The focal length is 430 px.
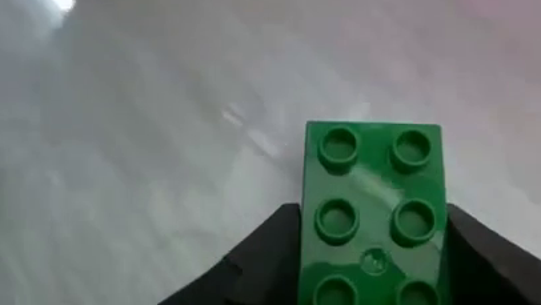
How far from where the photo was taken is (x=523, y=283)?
6.1cm

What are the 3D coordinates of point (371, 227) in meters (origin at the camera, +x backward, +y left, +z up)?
(-0.090, -0.021, -0.016)

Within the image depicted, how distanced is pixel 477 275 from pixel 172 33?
0.12 metres

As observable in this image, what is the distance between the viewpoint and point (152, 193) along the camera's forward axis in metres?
0.12

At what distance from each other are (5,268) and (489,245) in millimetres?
116

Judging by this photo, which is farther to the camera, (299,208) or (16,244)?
(16,244)

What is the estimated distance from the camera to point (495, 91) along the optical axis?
0.12 metres

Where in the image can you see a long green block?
(375,245)

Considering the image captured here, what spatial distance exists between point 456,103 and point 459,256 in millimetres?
58

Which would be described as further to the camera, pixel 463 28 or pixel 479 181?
pixel 463 28

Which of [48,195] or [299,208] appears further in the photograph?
[48,195]

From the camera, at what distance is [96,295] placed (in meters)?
0.11

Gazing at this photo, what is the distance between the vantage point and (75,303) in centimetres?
11.4

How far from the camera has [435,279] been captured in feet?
0.28

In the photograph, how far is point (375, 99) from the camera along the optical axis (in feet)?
0.42

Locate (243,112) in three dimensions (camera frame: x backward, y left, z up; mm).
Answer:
(-130, 8, 12)

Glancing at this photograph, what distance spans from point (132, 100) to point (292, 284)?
8.4 cm

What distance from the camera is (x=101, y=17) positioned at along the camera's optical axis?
5.88 inches
